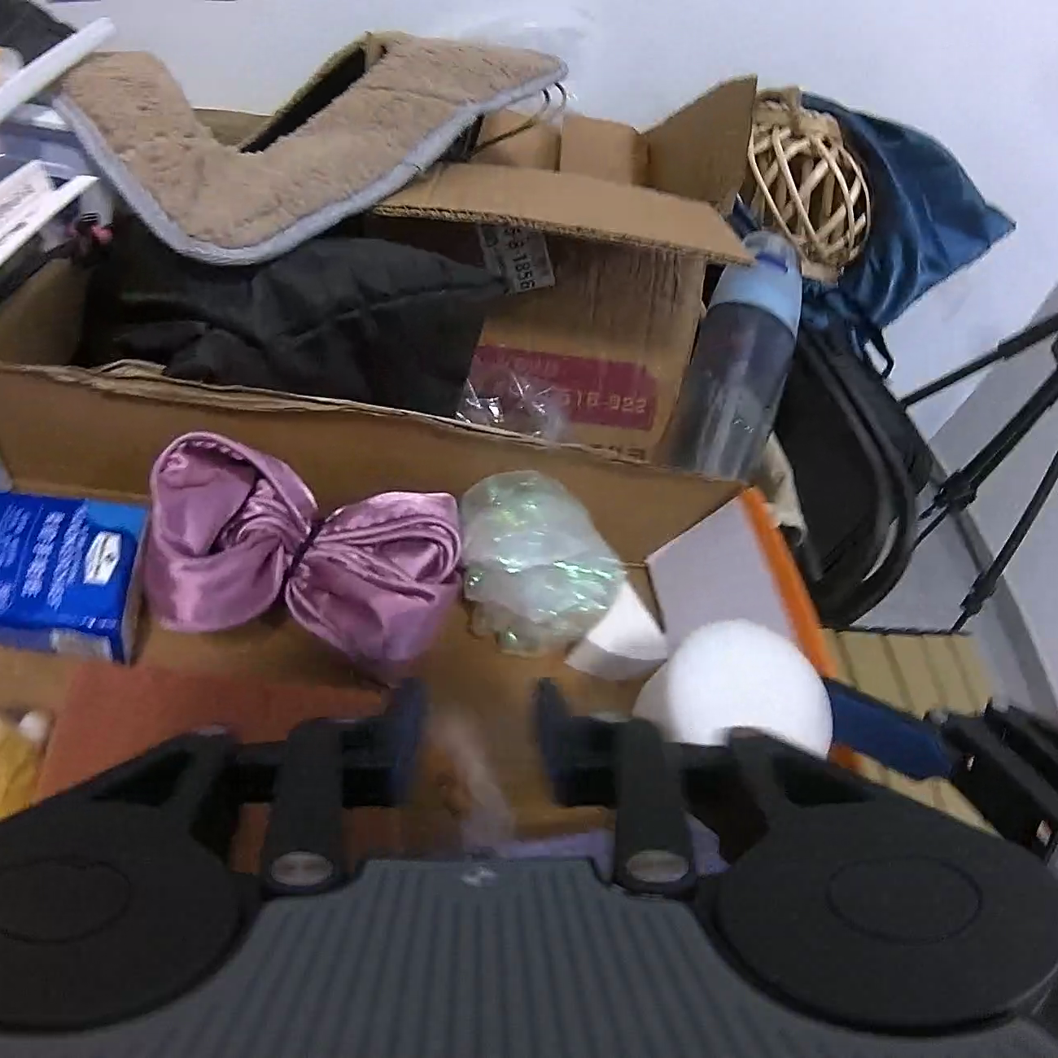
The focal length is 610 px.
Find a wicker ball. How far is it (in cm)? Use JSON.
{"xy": [806, 188], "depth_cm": 47.0}
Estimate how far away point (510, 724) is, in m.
0.216
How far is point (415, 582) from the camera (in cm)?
18.4
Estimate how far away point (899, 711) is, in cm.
14.0
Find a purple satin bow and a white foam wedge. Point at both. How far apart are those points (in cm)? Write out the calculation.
Purple satin bow: at (297, 554), depth ≈ 19.1 cm
White foam wedge: at (619, 640), depth ≈ 23.2 cm
Offset in the image plane ≈ 11.8 cm
Depth offset = 23.2 - 19.1 = 4.1 cm
Distance = √(offset in the image plane² + depth offset²) = √(11.8² + 4.1²) = 12.5 cm
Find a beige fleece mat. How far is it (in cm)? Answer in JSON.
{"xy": [290, 155], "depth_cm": 24.6}
